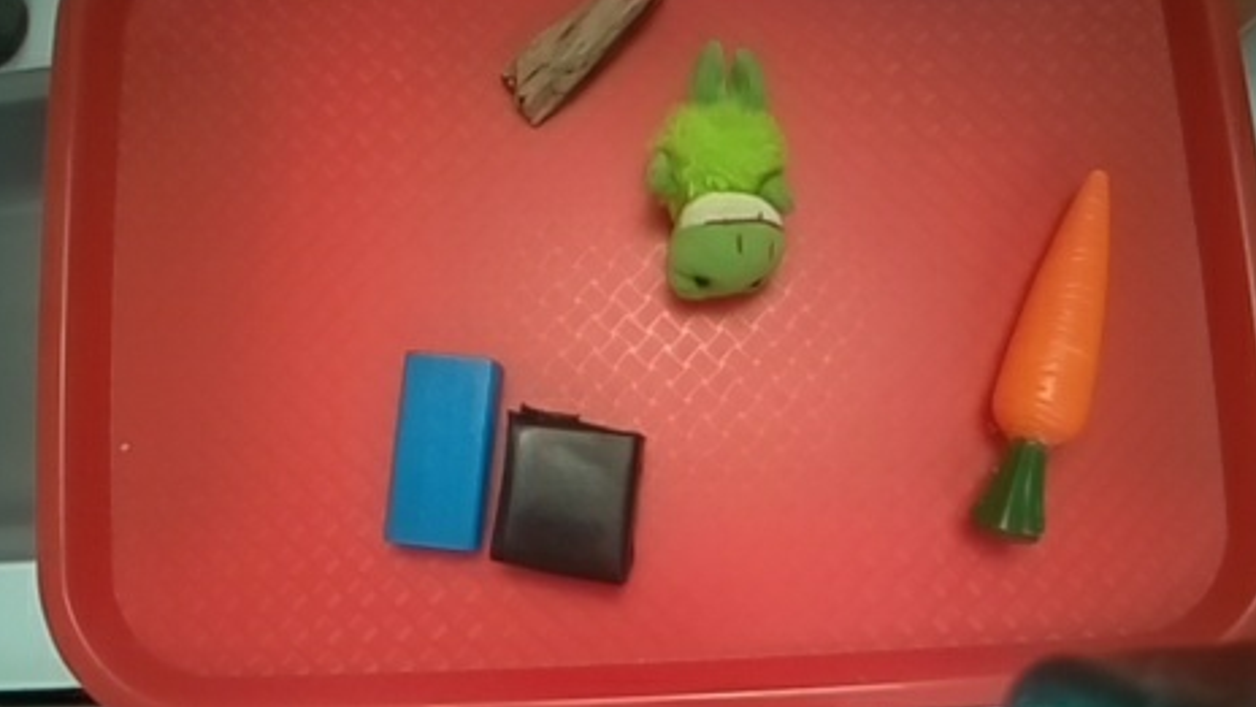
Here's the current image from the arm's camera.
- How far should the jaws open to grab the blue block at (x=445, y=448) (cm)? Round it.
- 3 cm.
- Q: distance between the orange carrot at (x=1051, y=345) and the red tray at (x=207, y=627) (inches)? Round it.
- 11 in.
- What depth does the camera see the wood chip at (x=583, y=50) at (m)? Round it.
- 0.29 m.
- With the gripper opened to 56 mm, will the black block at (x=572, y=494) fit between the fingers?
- Yep.
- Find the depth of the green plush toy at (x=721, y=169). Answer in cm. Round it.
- 27 cm.
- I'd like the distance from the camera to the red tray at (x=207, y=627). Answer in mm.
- 289 mm.
